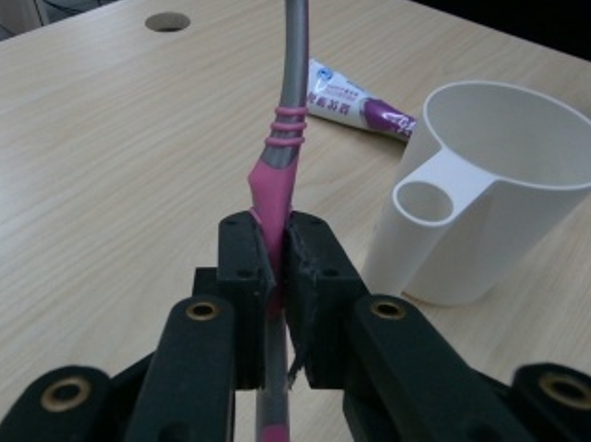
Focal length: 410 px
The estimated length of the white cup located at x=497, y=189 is 11.3 cm.
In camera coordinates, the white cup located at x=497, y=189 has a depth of 15.6 cm.
